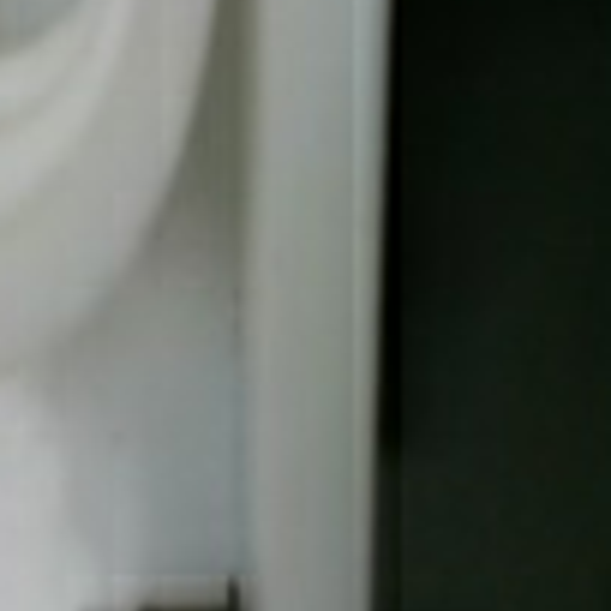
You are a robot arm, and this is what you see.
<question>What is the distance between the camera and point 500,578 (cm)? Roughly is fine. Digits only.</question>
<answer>11</answer>
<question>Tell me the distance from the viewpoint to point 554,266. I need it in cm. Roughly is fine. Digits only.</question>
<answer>10</answer>
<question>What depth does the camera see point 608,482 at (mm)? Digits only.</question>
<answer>107</answer>
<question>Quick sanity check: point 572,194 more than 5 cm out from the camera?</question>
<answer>yep</answer>
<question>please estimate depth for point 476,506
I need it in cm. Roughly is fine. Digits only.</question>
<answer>11</answer>
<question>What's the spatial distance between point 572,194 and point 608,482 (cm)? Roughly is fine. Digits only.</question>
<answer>2</answer>
